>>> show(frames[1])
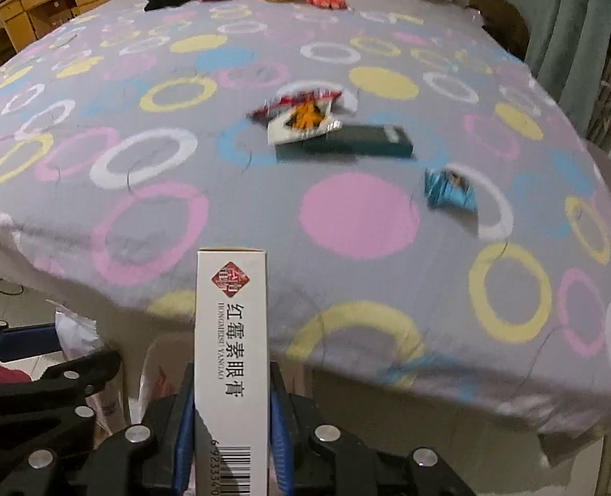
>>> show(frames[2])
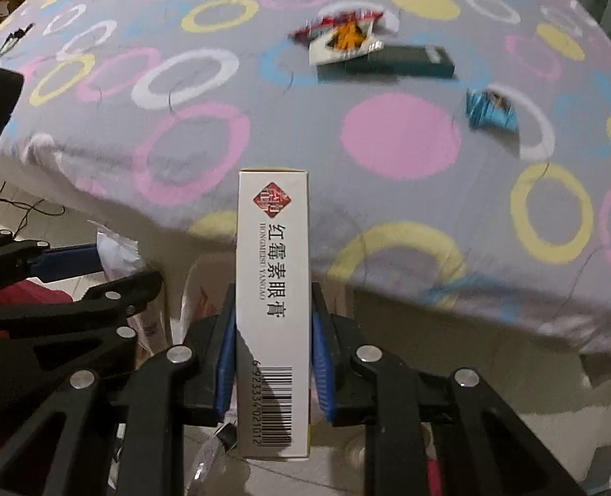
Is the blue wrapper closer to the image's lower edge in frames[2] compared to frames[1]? no
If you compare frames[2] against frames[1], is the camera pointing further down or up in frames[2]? down
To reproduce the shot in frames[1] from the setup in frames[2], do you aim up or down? up
